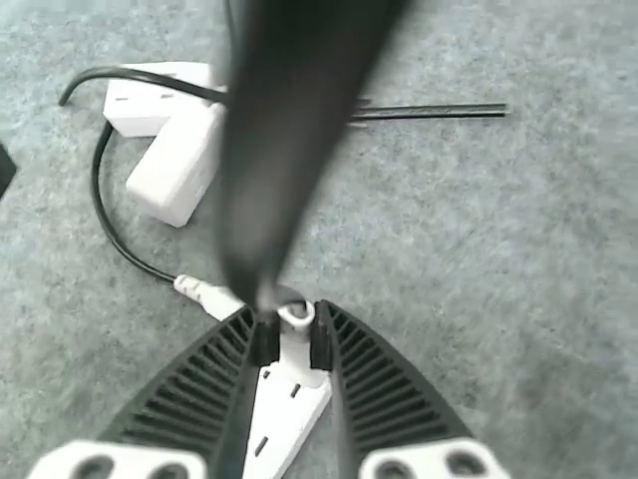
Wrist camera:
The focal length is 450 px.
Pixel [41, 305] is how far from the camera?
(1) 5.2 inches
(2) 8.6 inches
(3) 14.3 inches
(2) 8.6 inches
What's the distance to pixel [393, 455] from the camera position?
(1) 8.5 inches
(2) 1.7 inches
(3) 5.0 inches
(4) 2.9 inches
(4) 2.9 inches
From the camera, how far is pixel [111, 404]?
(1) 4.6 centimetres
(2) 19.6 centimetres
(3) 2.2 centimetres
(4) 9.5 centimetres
(2) 19.6 centimetres
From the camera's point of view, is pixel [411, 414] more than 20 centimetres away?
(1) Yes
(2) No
(2) No
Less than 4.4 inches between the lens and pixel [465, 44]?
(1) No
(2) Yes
(1) No
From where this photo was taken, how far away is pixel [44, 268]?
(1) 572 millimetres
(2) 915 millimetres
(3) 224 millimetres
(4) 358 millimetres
(3) 224 millimetres
